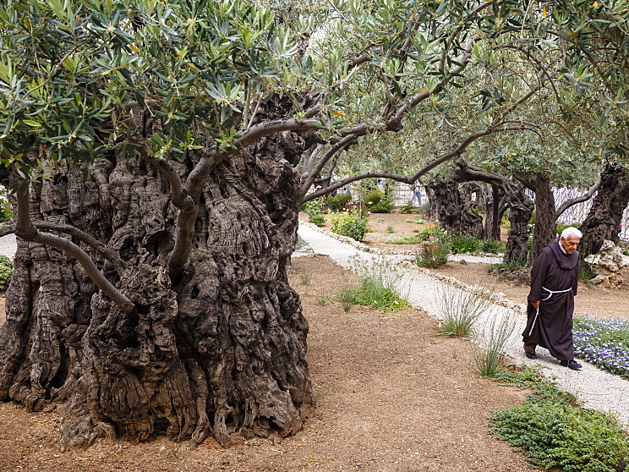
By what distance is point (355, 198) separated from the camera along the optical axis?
31.1m

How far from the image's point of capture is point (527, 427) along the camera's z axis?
16.1 ft

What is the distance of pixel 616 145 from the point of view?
4.00 metres

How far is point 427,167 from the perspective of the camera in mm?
4993

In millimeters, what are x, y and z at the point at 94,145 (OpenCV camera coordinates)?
(-1046, -433, 2766)

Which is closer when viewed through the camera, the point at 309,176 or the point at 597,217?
the point at 309,176

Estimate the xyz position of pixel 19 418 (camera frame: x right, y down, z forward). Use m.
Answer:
(-2.54, 1.57, 5.11)

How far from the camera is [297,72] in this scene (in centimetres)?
342

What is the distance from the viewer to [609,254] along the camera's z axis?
1254 centimetres

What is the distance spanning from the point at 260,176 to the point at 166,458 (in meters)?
2.54

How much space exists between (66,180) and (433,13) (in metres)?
3.48

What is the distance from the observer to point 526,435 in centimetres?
478

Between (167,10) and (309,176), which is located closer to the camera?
(167,10)

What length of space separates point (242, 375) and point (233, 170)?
178 centimetres

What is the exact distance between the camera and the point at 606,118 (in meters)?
3.62

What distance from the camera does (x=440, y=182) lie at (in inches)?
675

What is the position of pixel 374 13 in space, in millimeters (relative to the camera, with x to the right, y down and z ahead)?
(465, -1735, 4445)

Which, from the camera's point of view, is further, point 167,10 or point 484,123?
point 484,123

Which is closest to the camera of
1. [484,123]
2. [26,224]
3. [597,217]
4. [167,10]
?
[167,10]

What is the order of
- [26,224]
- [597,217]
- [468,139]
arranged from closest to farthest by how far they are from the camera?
1. [26,224]
2. [468,139]
3. [597,217]

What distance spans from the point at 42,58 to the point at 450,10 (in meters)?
2.40

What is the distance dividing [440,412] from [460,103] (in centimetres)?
287

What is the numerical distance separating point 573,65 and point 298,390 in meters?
3.44
